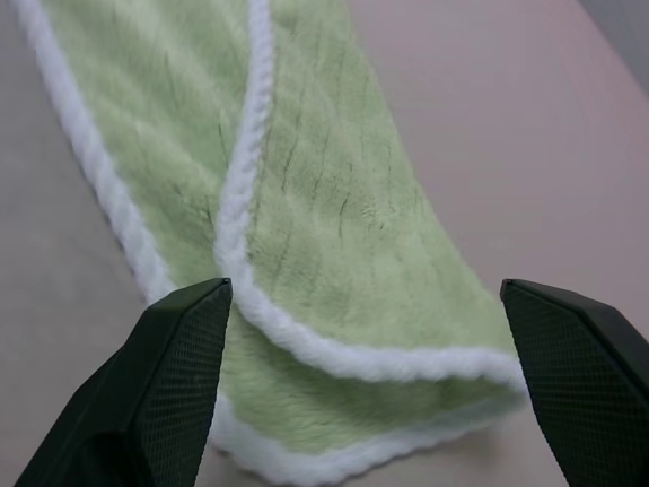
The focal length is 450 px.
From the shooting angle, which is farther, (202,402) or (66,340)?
(66,340)

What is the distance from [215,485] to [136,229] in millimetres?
74

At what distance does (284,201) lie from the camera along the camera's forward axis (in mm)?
145

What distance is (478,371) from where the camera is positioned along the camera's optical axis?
134 millimetres

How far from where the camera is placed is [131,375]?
0.061m

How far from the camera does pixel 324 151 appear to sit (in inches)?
6.50

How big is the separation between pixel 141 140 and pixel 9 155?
37mm

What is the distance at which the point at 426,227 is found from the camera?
0.182 meters

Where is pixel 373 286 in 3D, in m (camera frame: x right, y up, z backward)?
(0.017, -0.015, -0.152)

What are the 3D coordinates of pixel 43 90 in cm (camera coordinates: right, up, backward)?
(-9.0, 4.9, -14.0)

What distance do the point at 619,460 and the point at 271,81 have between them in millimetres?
149

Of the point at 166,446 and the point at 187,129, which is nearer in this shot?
the point at 166,446

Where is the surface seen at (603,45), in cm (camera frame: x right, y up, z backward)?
(28.9, 20.5, -46.2)

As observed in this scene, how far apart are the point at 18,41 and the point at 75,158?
46 mm

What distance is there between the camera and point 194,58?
0.164 meters

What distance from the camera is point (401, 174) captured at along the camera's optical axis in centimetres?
18.9

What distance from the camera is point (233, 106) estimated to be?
16.2cm

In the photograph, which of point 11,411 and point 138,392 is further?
point 11,411

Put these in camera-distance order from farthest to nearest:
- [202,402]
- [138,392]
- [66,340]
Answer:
[66,340] → [202,402] → [138,392]

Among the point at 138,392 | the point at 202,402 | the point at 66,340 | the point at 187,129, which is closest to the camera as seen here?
the point at 138,392

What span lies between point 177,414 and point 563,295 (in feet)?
0.233

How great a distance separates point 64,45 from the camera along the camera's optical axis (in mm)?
147

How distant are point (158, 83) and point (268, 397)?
110mm
